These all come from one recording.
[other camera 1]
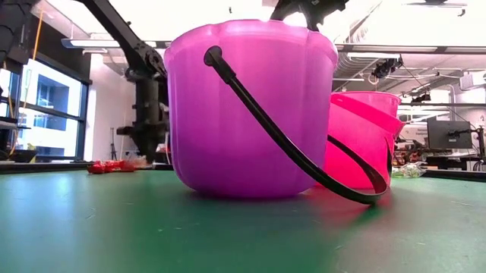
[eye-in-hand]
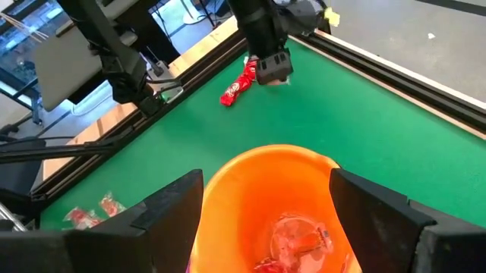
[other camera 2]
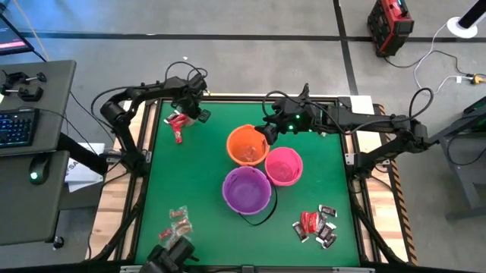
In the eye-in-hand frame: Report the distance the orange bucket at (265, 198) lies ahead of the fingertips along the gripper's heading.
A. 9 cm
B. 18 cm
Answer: B.
